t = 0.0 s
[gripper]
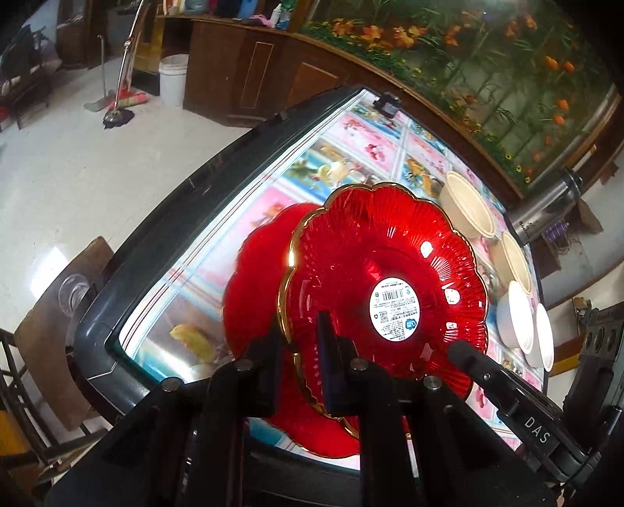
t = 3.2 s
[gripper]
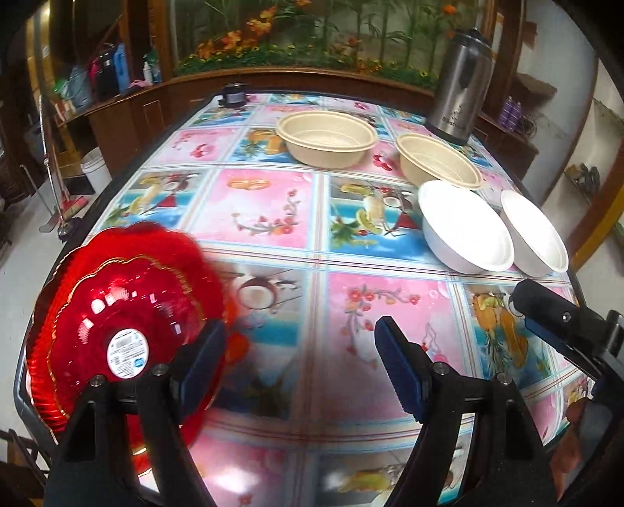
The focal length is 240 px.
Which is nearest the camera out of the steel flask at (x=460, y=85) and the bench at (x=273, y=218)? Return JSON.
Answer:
{"estimate": "bench"}
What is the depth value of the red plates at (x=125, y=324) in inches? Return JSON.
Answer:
{"estimate_in": 6.0}
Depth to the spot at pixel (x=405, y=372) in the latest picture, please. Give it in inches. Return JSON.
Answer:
{"estimate_in": 2.9}
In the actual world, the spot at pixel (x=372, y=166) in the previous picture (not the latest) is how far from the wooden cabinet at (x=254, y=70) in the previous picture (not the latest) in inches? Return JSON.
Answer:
{"estimate_in": 46.7}
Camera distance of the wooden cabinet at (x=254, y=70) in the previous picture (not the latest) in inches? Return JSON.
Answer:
{"estimate_in": 40.0}
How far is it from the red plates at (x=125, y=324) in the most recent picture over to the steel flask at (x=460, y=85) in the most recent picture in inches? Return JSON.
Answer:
{"estimate_in": 26.5}
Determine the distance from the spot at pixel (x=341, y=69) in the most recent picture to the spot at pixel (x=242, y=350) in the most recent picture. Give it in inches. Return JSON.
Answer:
{"estimate_in": 50.8}
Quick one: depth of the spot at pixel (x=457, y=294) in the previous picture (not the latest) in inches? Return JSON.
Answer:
{"estimate_in": 6.3}
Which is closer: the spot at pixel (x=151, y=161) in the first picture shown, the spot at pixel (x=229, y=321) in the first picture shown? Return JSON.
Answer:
{"estimate": "spot at pixel (x=229, y=321) in the first picture shown"}
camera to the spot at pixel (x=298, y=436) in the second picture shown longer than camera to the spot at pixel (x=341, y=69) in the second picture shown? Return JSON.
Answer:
{"estimate": false}
